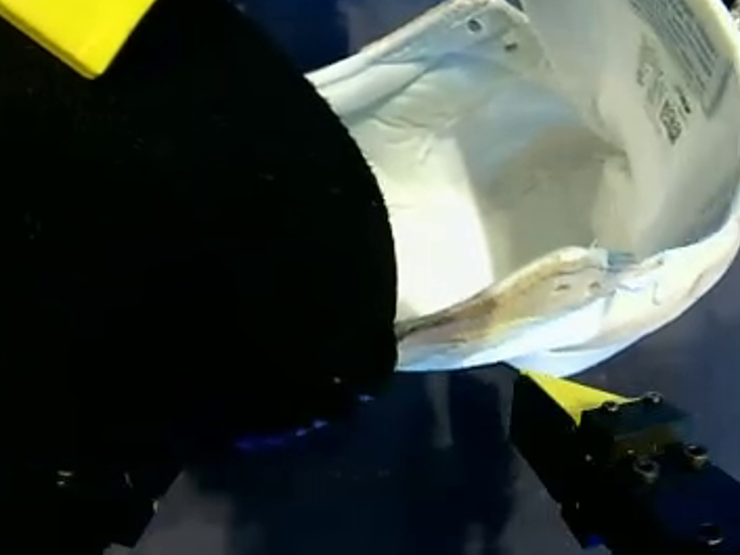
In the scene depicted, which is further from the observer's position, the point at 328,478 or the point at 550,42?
the point at 328,478

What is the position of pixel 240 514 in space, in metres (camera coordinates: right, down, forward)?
(-0.054, 0.105, 0.168)

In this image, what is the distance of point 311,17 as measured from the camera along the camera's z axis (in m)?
0.248

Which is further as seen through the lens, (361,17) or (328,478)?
(361,17)

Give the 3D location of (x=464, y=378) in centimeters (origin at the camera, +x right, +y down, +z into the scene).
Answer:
(4.1, 4.5, 18.9)

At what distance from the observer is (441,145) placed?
158 mm

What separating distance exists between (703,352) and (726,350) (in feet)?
0.071

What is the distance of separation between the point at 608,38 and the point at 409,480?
174 millimetres

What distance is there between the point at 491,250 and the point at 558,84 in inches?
3.13

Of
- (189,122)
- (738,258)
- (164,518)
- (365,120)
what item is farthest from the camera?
(738,258)

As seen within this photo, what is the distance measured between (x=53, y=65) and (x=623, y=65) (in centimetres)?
10.3

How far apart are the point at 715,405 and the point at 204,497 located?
0.264 meters

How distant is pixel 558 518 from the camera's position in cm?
17.2

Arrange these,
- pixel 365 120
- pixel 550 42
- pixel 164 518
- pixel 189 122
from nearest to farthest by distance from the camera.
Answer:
pixel 189 122, pixel 550 42, pixel 365 120, pixel 164 518

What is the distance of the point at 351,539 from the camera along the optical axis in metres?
0.167

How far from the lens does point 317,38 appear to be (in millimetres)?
242

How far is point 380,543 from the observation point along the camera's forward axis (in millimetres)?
167

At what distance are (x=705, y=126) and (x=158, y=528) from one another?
0.231 metres

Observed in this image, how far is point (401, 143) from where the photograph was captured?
152 millimetres

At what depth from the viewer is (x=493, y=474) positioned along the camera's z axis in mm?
178

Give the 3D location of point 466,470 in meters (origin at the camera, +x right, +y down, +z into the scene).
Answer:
(0.042, 0.085, 0.178)

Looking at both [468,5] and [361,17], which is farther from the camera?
[361,17]

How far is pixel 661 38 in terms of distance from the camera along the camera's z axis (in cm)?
5.8
